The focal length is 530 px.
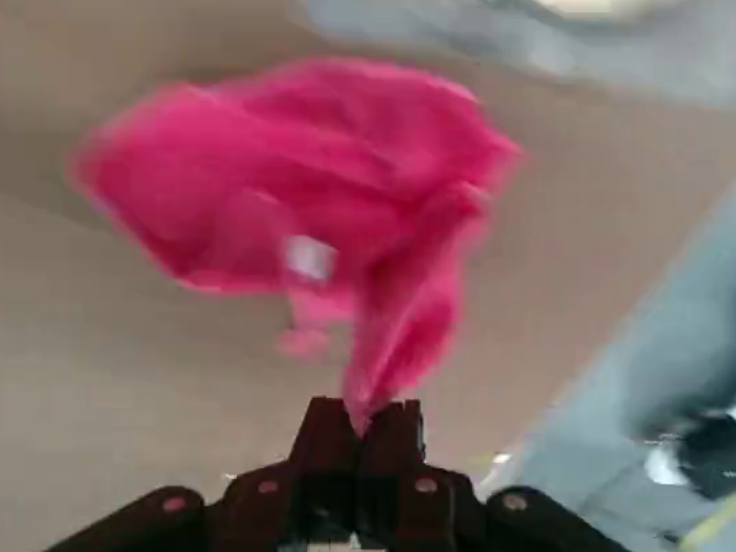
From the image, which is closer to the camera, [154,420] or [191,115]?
[191,115]

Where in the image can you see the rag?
[301, 190]

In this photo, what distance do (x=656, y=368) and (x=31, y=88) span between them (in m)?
1.673

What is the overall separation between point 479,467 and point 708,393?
5.012 feet

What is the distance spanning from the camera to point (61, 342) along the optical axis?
0.332 metres

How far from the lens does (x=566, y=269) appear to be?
34.6 centimetres

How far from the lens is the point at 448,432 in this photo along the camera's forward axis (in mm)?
425

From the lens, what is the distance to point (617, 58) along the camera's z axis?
0.271 meters

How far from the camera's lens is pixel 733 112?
0.968 feet

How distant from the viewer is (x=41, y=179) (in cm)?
27.4

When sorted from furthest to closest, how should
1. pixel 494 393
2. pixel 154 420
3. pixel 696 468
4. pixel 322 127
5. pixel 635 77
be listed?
1. pixel 696 468
2. pixel 494 393
3. pixel 154 420
4. pixel 635 77
5. pixel 322 127

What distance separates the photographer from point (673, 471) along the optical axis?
170.9cm

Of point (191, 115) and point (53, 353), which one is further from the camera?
point (53, 353)

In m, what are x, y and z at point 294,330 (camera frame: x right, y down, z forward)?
(-0.048, 0.036, 0.348)

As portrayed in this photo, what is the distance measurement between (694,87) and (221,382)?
1.143 ft

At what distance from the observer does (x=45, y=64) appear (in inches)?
9.63

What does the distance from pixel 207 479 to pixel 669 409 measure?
1655 mm

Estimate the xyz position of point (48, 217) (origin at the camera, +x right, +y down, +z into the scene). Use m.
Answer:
(-0.170, -0.031, 0.285)
